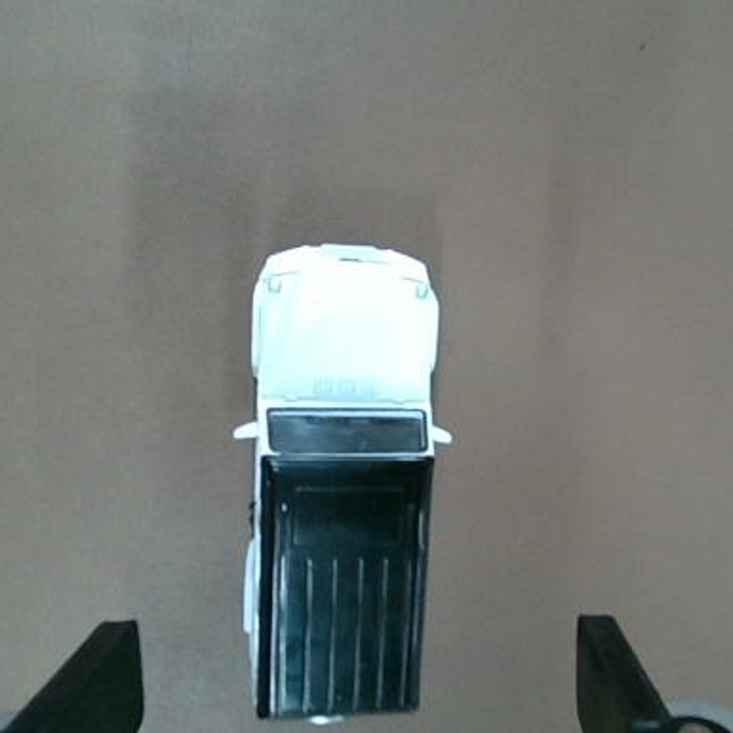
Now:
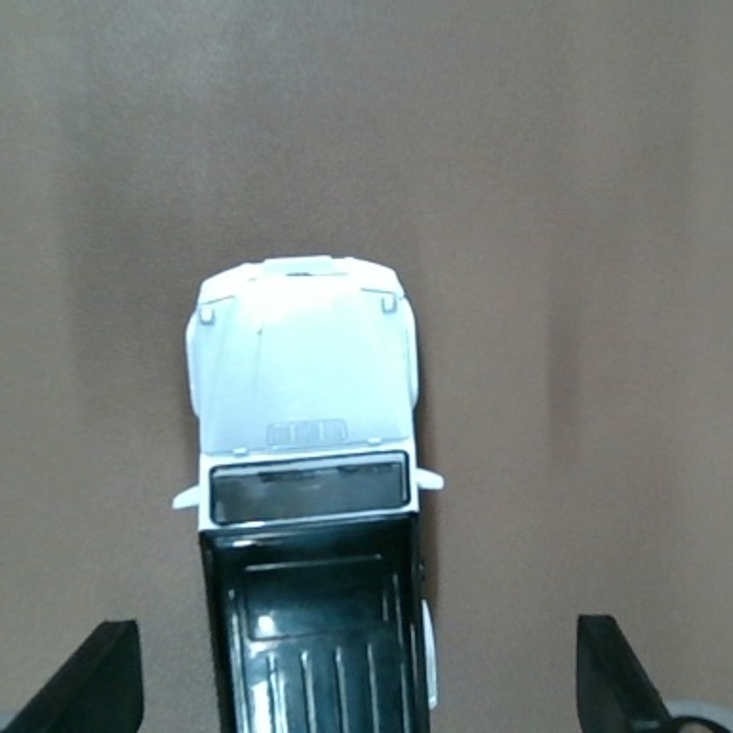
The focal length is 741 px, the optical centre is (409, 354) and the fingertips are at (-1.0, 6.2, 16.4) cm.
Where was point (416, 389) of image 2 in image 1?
[434, 360]
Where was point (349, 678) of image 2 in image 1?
[366, 584]
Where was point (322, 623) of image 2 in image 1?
[351, 537]
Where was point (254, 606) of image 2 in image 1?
[298, 518]
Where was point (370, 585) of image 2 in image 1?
[391, 510]
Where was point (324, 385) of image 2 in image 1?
[363, 351]
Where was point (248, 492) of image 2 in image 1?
[297, 430]
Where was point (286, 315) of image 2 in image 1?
[338, 291]
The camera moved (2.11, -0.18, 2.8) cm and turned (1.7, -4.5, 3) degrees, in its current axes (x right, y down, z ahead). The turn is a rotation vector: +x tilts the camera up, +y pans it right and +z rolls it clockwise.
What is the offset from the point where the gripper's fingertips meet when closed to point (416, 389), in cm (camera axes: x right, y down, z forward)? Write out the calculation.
In image 1: (434, 360)
Lens distortion: small
Without the rotation = (434, 360) rotated by (-1.7, 4.5, -3) degrees = (493, 379)
Parallax in x = 493 - 416 = 77 px
Pixels from centre = 493 - 409 = 84 px
Depth = (focal length * move right - pixels from centre * move ahead) / parallax = (741 * 2.11 - 84 * 2.8) / 77 = (1563.51 - 235.2) / 77 = 1328.31 / 77 = 17.3 cm
Right of the camera = (x - centre x) * depth / focal length = (416 - 409) * 17.3 / 741 = 0.2 cm
Down from the camera = (y - centre y) * depth / focal length = (389 - 354) * 17.3 / 741 = 0.8 cm
Offset = (right, down, depth) - fingertips = (0.2, 0.8, 17.3) - (-1.0, 6.2, 16.4) = (1.2, -5.4, 0.9) cm
Between the fingers? no
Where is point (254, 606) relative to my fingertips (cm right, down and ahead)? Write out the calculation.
In image 1: (298, 518)
Lens distortion: small
Without the rotation = (298, 518) rotated by (-1.7, 4.5, -3) degrees = (366, 544)
Parallax in x = 366 - 254 = 112 px
Pixels from centre = 366 - 409 = -43 px
Depth = (focal length * move right - pixels from centre * move ahead) / parallax = (741 * 2.11 - (-43) * 2.8) / 112 = (1563.51 - (-120.4)) / 112 = 1683.91 / 112 = 15.0 cm
Right of the camera = (x - centre x) * depth / focal length = (254 - 409) * 15.0 / 741 = -3.1 cm
Down from the camera = (y - centre y) * depth / focal length = (606 - 354) * 15.0 / 741 = 5.1 cm
Offset = (right, down, depth) - fingertips = (-3.1, 5.1, 15.0) - (-1.0, 6.2, 16.4) = (-2.1, -1.1, -1.4) cm
Between the fingers? maybe
